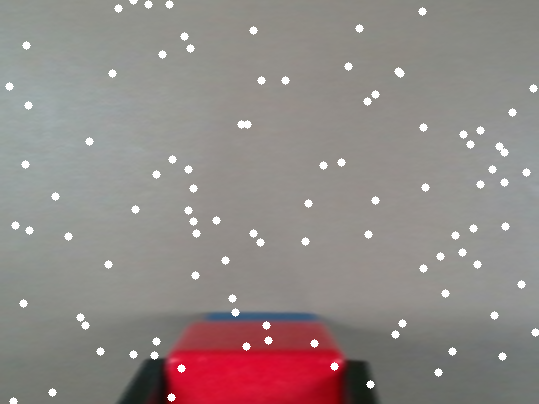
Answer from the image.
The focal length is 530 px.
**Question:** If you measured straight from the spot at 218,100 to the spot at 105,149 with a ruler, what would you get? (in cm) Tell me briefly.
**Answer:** Around 5.7 centimeters.

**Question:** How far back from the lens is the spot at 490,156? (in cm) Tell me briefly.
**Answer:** Roughly 24.7 centimeters.

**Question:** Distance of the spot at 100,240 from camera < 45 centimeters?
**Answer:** yes

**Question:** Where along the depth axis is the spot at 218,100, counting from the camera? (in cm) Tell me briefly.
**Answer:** About 24.7 centimeters from the camera.

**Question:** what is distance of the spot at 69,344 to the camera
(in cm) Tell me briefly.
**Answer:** 24.1 centimeters from the camera.

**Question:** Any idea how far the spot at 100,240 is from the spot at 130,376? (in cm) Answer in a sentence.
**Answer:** It comes to 6.2 centimeters.

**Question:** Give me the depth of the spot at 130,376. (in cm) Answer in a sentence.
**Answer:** It's roughly 24.1 centimeters from the lens.

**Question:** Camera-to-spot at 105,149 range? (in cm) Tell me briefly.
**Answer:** Roughly 24.6 centimeters.

